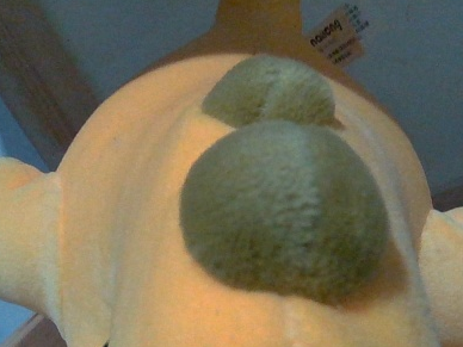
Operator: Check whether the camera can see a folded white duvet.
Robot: No.
Operator: To point the jaws dead-on at the yellow-orange plush toy @ <173, 301>, how much should they move horizontally and vertically in the gripper's frame in m? Count right and down as positive.
Robot: -0.011, -0.031
